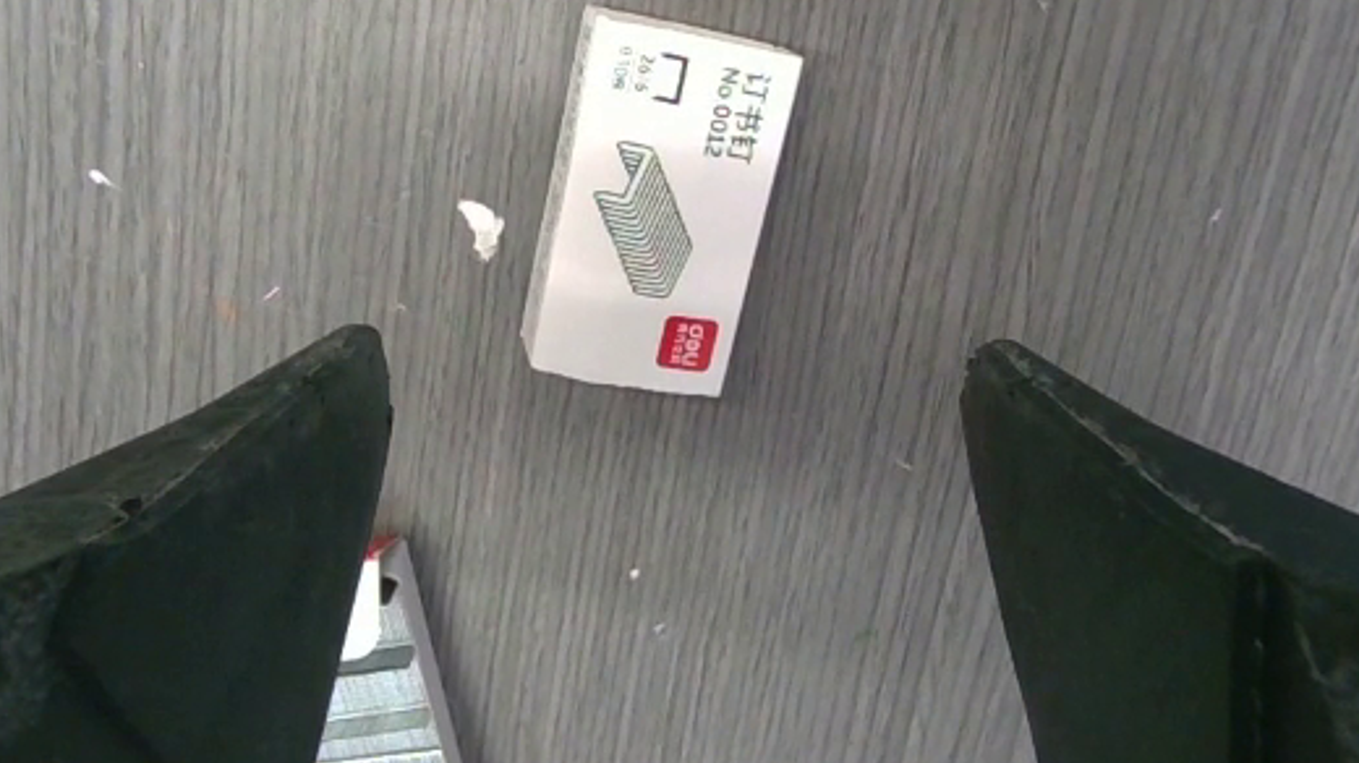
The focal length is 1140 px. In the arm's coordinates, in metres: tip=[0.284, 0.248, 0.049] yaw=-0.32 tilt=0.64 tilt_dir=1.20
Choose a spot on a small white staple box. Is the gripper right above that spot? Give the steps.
Small white staple box: at (680, 92)
Going straight down, the gripper lands at: (668, 314)
Gap right in the image ≈ 0.003 m
Gap up in the image ≈ 0.034 m
Image right, in the arm's axes = (cos(yaw), sin(yaw)) = (cos(-0.32), sin(-0.32)) = (0.949, -0.315)
Image up, in the arm's axes = (-sin(yaw), cos(yaw)) = (0.315, 0.949)
Move = gap right · image right + gap up · image up = 0.003 · (0.949, -0.315) + 0.034 · (0.315, 0.949) = (0.014, 0.031) m
New position = tip + move = (0.284, 0.248) + (0.014, 0.031) = (0.298, 0.279) m
Length of the move = √(0.014² + 0.031²) = 0.034 m
Lined up (within 0.02 m)? 0.034 ≥ 0.02, so no
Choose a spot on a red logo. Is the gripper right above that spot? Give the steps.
Red logo: at (688, 335)
Going straight down, the gripper lands at: (668, 314)
Gap right in the image ≈ 0.003 m
Gap up in the image ≈ -0.003 m
Image right, in the arm's axes = (cos(yaw), sin(yaw)) = (cos(-0.32), sin(-0.32)) = (0.949, -0.315)
Image up, in the arm's axes = (-sin(yaw), cos(yaw)) = (0.315, 0.949)
Move = gap right · image right + gap up · image up = 0.003 · (0.949, -0.315) + (-0.003) · (0.315, 0.949) = (0.002, -0.004) m
New position = tip + move = (0.284, 0.248) + (0.002, -0.004) = (0.286, 0.244) m
Length of the move = √(0.002² + (-0.004)²) = 0.004 m
Lined up (within 0.02 m)? 0.004 < 0.02, so yes
